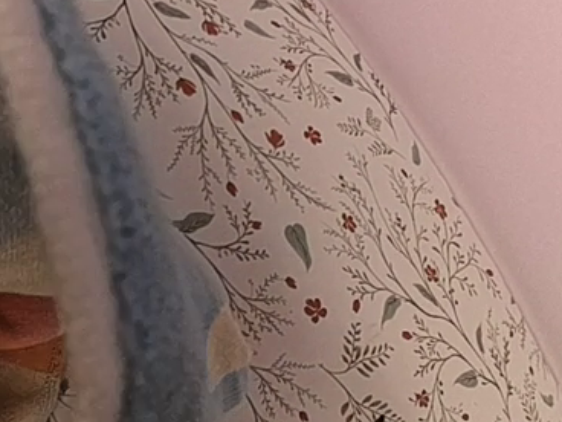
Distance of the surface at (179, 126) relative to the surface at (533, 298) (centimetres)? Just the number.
38.4
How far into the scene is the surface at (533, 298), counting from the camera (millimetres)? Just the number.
481
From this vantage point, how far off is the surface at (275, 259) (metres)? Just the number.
0.324
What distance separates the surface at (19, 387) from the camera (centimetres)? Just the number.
19.4
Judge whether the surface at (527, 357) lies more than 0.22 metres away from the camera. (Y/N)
Y.
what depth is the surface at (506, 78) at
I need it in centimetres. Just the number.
44.1
